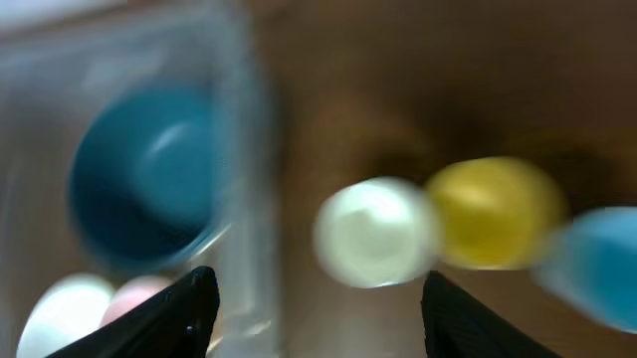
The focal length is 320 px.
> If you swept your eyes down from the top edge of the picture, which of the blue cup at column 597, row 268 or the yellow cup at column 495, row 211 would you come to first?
The yellow cup.
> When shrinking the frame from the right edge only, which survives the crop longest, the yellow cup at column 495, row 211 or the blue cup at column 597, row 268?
The yellow cup.
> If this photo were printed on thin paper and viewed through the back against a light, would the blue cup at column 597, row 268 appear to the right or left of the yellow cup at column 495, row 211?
Left.
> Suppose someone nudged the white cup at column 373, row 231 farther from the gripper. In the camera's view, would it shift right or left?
Right.
